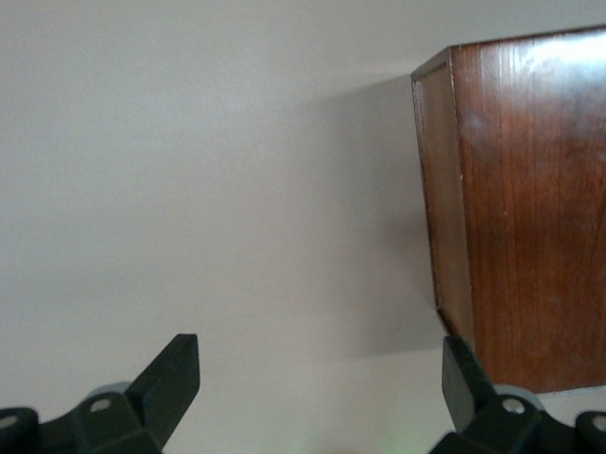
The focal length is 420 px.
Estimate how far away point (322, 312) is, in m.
0.622
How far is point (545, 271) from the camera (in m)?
0.386
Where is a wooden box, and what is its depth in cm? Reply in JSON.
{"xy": [551, 134], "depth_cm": 36.5}
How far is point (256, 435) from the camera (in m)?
0.659
